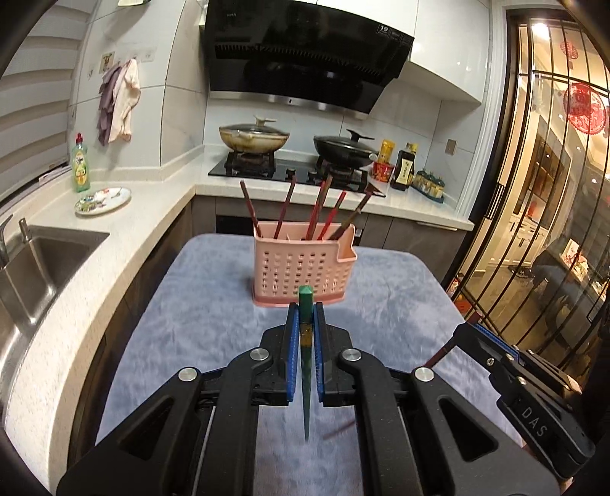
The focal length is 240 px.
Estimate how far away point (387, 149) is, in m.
1.30
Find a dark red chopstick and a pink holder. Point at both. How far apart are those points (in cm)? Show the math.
Dark red chopstick: at (248, 202), depth ≈ 37.0 cm
Pink holder: at (286, 262), depth ≈ 38.4 cm
Gap in the image plane ≈ 11.6 cm
Depth gap = 38.4 − 37.0 = 1.4 cm
Straight-line distance = √(gap in the image plane² + depth gap²) = √(11.6² + 1.4²) = 11.7 cm
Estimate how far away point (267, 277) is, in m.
0.40
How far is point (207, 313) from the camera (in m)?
0.39
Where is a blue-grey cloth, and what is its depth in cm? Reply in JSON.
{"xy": [202, 317], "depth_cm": 37.3}
